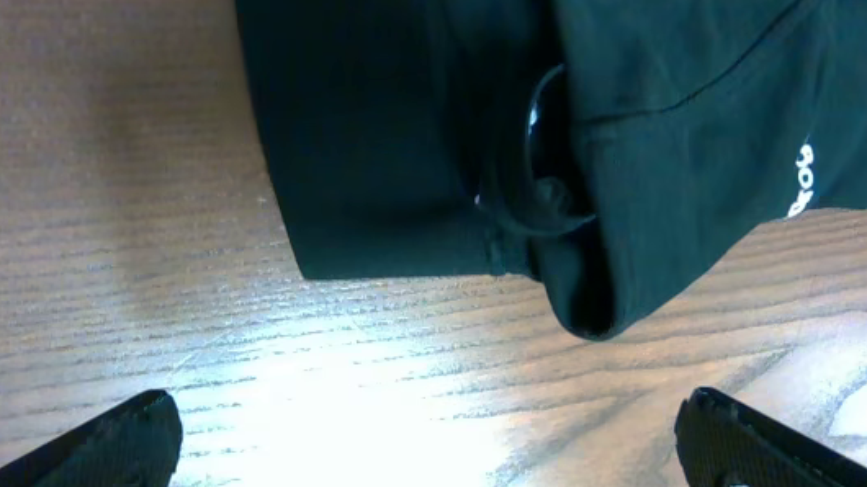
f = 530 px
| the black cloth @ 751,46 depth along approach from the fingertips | 15.8 centimetres |
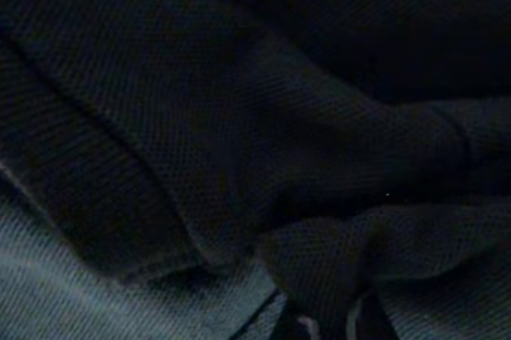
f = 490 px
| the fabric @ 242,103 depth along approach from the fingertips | 1.7 centimetres |
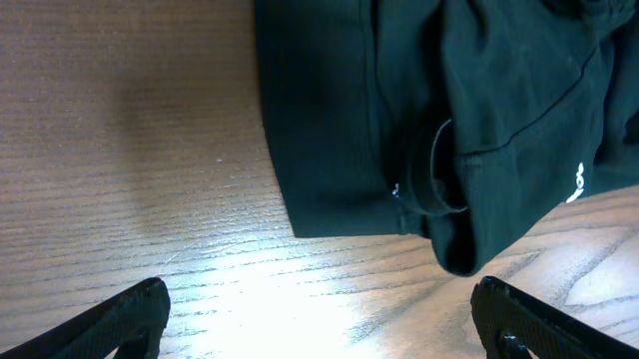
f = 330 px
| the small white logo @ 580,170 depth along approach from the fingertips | 13.3 centimetres |
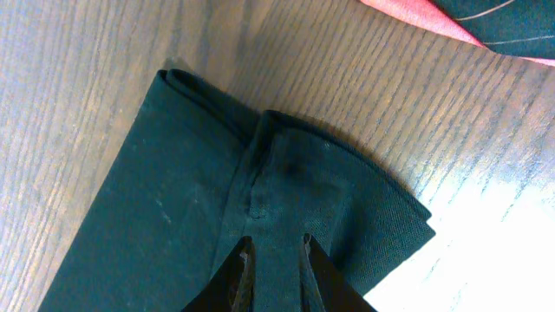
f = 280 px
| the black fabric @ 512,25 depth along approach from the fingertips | 4.9 centimetres |
